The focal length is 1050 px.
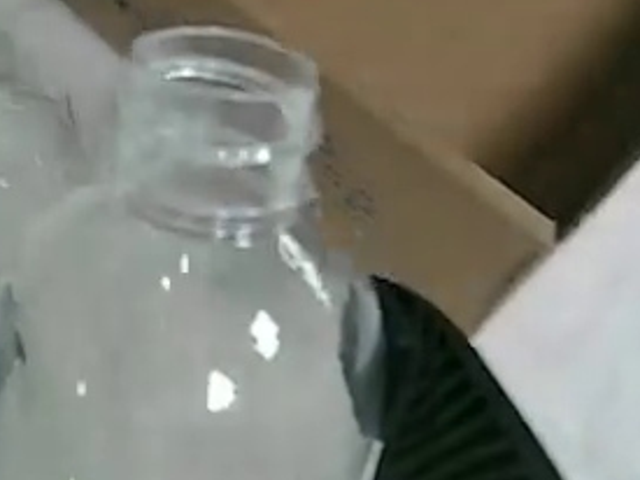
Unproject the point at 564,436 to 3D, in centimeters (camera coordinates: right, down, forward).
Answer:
(5.3, 4.3, 24.3)

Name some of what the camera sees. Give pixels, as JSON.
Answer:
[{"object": "clear plastic bottle", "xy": [219, 140]}]

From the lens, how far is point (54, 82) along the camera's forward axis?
0.863 feet

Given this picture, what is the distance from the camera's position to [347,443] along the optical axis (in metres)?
0.13

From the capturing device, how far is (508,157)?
27.7 cm

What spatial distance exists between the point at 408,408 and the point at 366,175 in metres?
0.12

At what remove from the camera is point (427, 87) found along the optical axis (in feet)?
0.93

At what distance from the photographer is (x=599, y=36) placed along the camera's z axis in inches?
11.79

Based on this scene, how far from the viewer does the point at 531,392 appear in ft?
0.81

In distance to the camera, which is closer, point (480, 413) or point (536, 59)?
point (480, 413)

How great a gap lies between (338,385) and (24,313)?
38 mm

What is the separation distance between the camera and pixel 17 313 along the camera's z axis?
0.12m

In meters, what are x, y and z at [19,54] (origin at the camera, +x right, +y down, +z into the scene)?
(-0.078, -0.048, 0.265)

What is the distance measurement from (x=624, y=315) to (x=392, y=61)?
0.09 metres

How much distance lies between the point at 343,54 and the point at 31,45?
8.3 cm

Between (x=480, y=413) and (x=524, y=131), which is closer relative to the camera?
(x=480, y=413)

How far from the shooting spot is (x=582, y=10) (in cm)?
30.3
